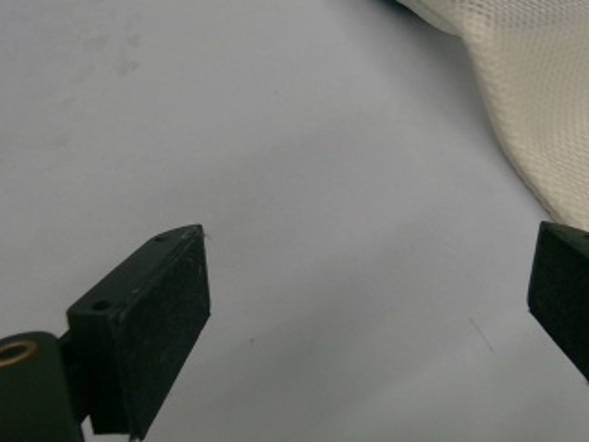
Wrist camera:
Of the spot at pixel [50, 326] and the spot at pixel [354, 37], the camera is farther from the spot at pixel [354, 37].
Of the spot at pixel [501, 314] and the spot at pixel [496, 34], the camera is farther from the spot at pixel [496, 34].
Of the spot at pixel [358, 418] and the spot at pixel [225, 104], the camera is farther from the spot at pixel [225, 104].
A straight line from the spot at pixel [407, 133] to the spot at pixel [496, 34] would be 5.7 cm long.
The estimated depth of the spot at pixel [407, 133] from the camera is 18.9 cm.
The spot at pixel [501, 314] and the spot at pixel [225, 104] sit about 16.3 cm from each other.
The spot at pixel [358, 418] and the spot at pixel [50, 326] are 12.1 cm apart.
